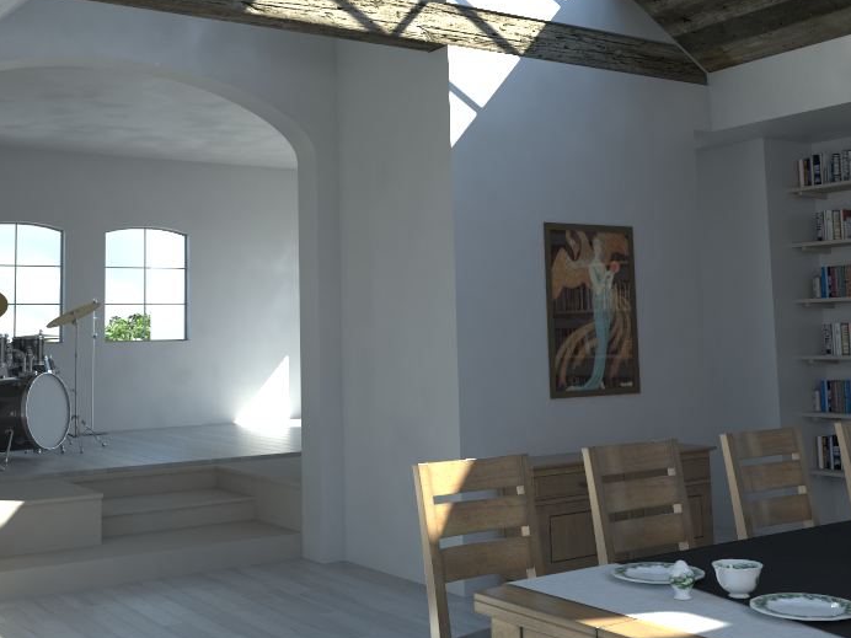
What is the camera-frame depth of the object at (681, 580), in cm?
276.9
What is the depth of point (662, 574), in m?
2.982
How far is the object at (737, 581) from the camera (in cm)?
276.8
